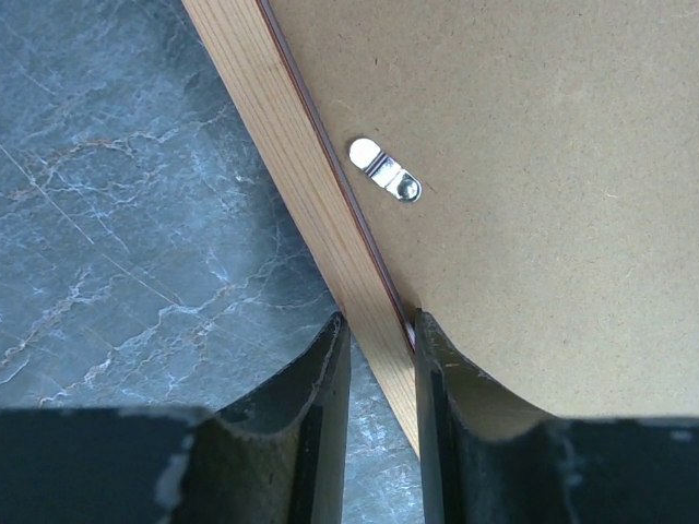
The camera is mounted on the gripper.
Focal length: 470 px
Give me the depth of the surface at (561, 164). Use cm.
13.8
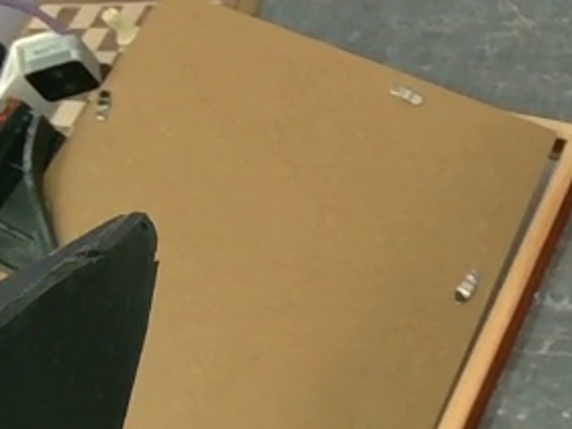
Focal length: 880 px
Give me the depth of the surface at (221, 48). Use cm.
61.7
